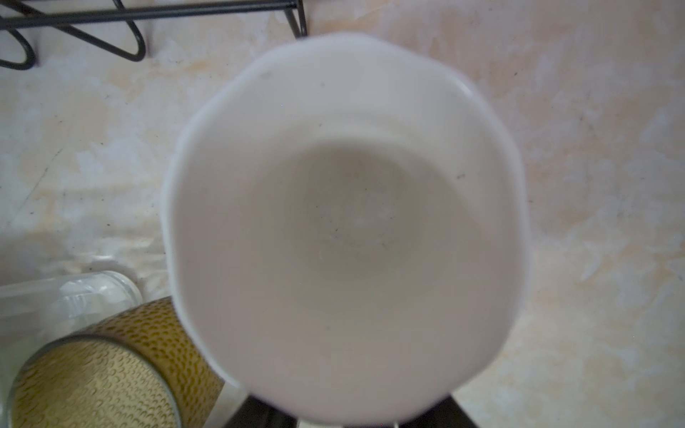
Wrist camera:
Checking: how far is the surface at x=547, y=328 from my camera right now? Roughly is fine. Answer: around 17 cm
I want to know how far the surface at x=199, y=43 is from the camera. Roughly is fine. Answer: around 16 cm
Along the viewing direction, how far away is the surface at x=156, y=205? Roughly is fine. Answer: around 17 cm
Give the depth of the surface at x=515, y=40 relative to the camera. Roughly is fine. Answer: around 16 cm
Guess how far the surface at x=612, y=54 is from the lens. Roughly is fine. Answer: around 16 cm
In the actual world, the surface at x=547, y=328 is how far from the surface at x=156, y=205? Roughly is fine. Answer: around 29 cm
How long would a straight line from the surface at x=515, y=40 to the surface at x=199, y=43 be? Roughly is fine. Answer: around 21 cm
